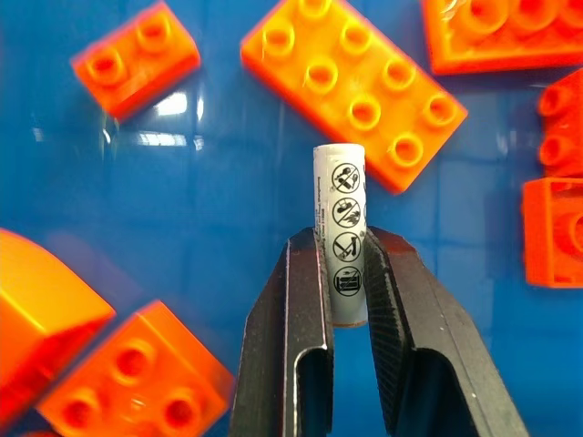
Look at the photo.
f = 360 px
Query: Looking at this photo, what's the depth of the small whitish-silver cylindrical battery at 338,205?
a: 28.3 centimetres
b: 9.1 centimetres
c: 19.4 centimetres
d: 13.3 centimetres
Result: b: 9.1 centimetres
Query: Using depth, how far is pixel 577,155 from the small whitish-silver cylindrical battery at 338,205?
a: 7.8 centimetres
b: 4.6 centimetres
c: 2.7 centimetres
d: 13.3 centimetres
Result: a: 7.8 centimetres
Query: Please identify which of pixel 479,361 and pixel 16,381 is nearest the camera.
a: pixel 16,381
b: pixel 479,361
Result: b: pixel 479,361
